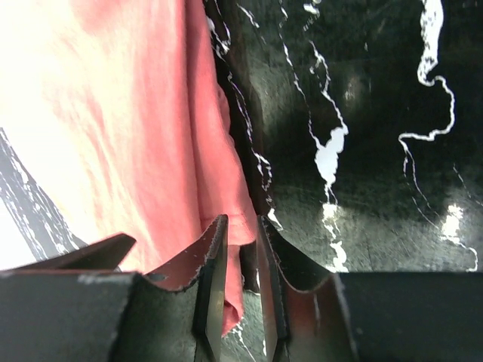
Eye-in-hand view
The cloth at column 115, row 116 sideways from the fingers: how far, in cm? A rough figure will do. 8 cm left or so.
Tell me how far into the scene the cloth sits, measured from the camera. [cm] A rough figure will do. Roughly 18 cm from the viewpoint.
